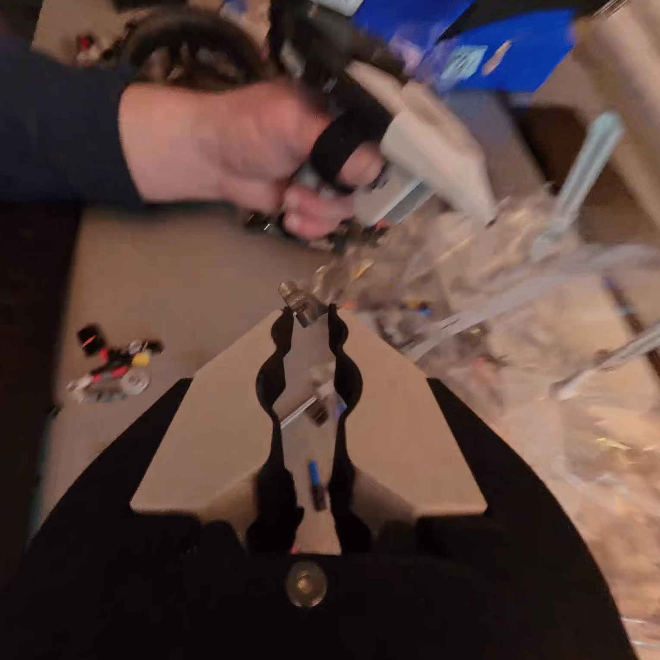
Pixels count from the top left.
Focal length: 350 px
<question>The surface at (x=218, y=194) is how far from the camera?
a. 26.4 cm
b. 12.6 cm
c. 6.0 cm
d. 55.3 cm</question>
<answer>a</answer>
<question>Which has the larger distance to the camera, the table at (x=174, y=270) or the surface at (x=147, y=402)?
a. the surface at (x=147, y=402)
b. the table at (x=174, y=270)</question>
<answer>b</answer>
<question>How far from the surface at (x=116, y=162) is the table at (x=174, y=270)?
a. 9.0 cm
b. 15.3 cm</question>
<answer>a</answer>
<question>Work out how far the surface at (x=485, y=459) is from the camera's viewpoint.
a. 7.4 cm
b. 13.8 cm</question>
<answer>a</answer>
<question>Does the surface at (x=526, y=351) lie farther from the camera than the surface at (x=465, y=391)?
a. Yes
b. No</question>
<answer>a</answer>
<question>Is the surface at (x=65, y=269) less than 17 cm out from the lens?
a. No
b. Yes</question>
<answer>a</answer>
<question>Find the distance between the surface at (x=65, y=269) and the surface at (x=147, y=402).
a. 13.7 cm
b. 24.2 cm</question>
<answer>a</answer>
